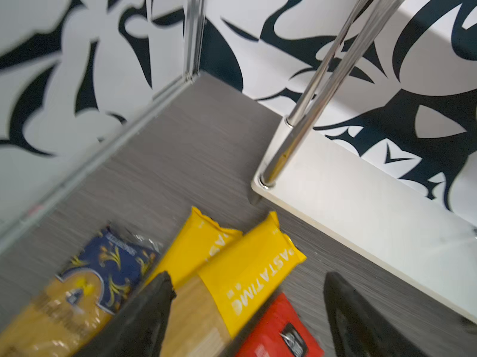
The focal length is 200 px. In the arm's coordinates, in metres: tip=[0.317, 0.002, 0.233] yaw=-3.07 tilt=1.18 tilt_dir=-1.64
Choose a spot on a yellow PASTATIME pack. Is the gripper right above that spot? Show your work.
Yellow PASTATIME pack: at (250, 272)
Where the gripper would land: (195, 319)
Error right in the picture ≈ 0.068 m
Error up in the picture ≈ 0.051 m
Picture right, in the arm's axes = (cos(yaw), sin(yaw)) = (cos(-3.07), sin(-3.07)) = (-0.997, -0.072)
Picture up, in the arm's axes = (-sin(yaw), cos(yaw)) = (0.072, -0.997)
Move = error right * picture right + error up * picture up = 0.068 * (-0.997, -0.072) + 0.051 * (0.072, -0.997) = (-0.064, -0.056) m
New position = tip + move = (0.317, 0.002) + (-0.064, -0.056) = (0.253, -0.054) m
Length of the move = sqrt((-0.064)^2 + (-0.056)^2) = 0.085 m
Lined up (within 0.02 m)? 0.085 >= 0.02, so no
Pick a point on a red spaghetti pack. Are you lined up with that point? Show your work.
Red spaghetti pack: at (280, 327)
Where the gripper would land: (195, 319)
Error right in the picture ≈ 0.111 m
Error up in the picture ≈ -0.005 m
Picture right, in the arm's axes = (cos(yaw), sin(yaw)) = (cos(-3.07), sin(-3.07)) = (-0.997, -0.072)
Picture up, in the arm's axes = (-sin(yaw), cos(yaw)) = (0.072, -0.997)
Move = error right * picture right + error up * picture up = 0.111 * (-0.997, -0.072) + (-0.005) * (0.072, -0.997) = (-0.111, -0.003) m
New position = tip + move = (0.317, 0.002) + (-0.111, -0.003) = (0.206, -0.001) m
Length of the move = sqrt((-0.111)^2 + (-0.003)^2) = 0.111 m
Lined up (within 0.02 m)? 0.111 >= 0.02, so no
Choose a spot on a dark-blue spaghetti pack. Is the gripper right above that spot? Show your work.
Dark-blue spaghetti pack: at (107, 265)
Where the gripper would land: (195, 319)
Error right in the picture ≈ -0.106 m
Error up in the picture ≈ 0.047 m
Picture right, in the arm's axes = (cos(yaw), sin(yaw)) = (cos(-3.07), sin(-3.07)) = (-0.997, -0.072)
Picture up, in the arm's axes = (-sin(yaw), cos(yaw)) = (0.072, -0.997)
Move = error right * picture right + error up * picture up = -0.106 * (-0.997, -0.072) + 0.047 * (0.072, -0.997) = (0.109, -0.039) m
New position = tip + move = (0.317, 0.002) + (0.109, -0.039) = (0.426, -0.037) m
Length of the move = sqrt(0.109^2 + (-0.039)^2) = 0.116 m
Lined up (within 0.02 m)? 0.116 >= 0.02, so no
